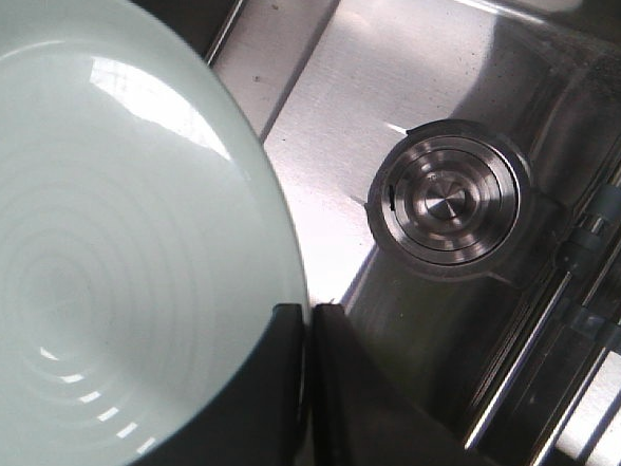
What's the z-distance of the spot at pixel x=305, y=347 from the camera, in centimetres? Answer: approximately 10.6 cm
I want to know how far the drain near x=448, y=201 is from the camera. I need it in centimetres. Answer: approximately 44.9 cm
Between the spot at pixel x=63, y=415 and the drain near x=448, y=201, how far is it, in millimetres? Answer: approximately 360 mm
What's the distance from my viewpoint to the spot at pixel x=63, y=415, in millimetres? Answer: approximately 152 mm
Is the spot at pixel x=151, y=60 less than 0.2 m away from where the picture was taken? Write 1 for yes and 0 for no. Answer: 1
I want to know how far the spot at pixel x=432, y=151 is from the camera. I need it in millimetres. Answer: approximately 454 mm
